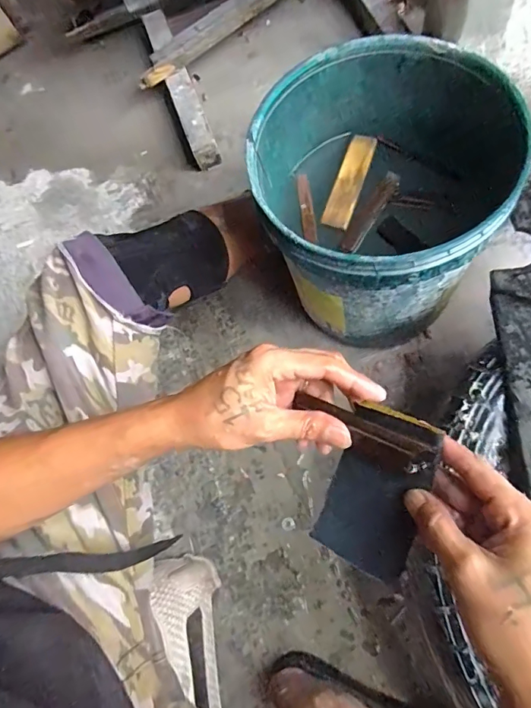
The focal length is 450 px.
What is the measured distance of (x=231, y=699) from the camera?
0.60m

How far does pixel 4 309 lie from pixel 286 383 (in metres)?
0.75

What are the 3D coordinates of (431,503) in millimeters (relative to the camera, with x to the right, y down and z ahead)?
(108, 97, 287)

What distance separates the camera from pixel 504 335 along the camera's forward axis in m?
0.48

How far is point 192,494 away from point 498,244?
2.177ft

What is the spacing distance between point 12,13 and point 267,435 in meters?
1.39

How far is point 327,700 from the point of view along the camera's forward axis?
50.7 centimetres

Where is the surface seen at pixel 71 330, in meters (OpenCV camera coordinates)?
(-0.201, -0.024, 0.489)

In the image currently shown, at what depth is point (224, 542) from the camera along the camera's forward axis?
0.69m

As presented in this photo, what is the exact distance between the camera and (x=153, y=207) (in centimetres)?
92.7

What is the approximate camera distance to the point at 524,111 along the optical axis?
1.568ft

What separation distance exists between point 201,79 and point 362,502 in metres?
1.02

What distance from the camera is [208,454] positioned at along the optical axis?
0.74m

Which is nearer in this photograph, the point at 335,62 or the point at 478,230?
the point at 478,230

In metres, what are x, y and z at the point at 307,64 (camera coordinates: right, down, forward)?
(0.051, -0.347, 0.542)

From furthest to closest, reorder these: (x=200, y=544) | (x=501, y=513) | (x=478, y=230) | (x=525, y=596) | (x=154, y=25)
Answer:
1. (x=154, y=25)
2. (x=200, y=544)
3. (x=478, y=230)
4. (x=501, y=513)
5. (x=525, y=596)

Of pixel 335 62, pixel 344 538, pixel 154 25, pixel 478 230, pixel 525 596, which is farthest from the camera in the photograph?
pixel 154 25

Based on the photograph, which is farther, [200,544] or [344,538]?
[200,544]

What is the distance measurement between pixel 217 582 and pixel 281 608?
4.02 inches

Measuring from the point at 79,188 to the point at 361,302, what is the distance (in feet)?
2.34

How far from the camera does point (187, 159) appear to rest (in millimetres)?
950

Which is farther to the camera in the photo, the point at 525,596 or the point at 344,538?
the point at 344,538

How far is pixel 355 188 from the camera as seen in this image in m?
0.62
